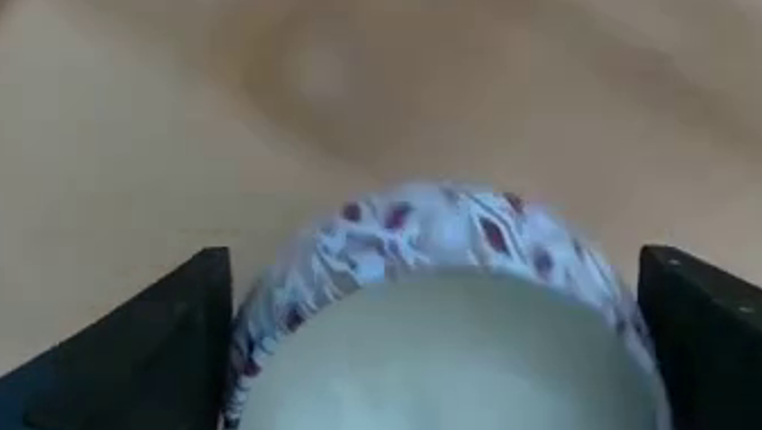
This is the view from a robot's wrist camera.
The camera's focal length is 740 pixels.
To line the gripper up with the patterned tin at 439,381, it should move 0.1 inches left and 0.2 inches down.
